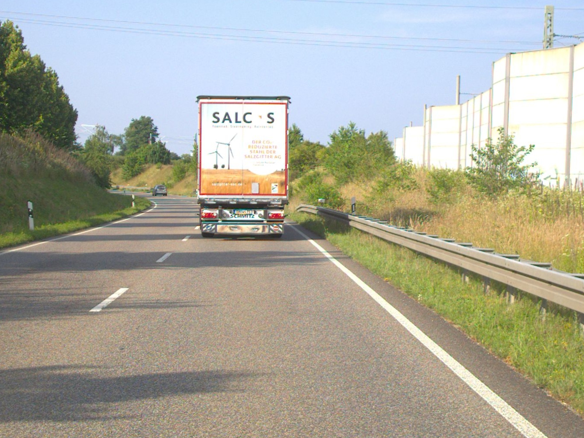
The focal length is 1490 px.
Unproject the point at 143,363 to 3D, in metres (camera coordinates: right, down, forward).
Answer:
(-1.26, 1.22, 12.61)

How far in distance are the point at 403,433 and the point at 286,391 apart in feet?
5.98

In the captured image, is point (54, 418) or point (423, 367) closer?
point (54, 418)

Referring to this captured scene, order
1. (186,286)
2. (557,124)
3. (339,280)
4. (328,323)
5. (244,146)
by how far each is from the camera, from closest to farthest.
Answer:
1. (328,323)
2. (186,286)
3. (339,280)
4. (244,146)
5. (557,124)

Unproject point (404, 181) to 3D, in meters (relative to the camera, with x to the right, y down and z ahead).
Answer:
(5.40, -1.78, 71.42)

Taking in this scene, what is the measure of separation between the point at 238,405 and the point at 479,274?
12970 mm

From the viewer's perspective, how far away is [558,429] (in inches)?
370

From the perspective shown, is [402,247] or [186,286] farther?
[402,247]

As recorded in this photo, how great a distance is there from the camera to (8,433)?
29.6 feet

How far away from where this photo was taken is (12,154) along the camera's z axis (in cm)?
7288

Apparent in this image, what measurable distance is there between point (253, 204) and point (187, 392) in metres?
33.7

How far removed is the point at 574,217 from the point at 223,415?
20.0 m

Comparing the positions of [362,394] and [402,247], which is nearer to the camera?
[362,394]

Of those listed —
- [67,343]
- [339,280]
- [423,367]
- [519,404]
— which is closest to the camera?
[519,404]

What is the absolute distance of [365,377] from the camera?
460 inches

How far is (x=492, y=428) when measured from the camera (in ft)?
31.2

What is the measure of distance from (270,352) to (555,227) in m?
14.4

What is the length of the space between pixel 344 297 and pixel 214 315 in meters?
3.27

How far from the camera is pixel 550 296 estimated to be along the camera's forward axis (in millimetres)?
15146

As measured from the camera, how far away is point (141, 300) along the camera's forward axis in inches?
756

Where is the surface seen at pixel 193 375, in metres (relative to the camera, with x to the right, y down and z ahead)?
(-0.78, 1.24, 11.82)

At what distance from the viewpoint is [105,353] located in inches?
524

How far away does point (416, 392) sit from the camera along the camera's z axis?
1107 centimetres
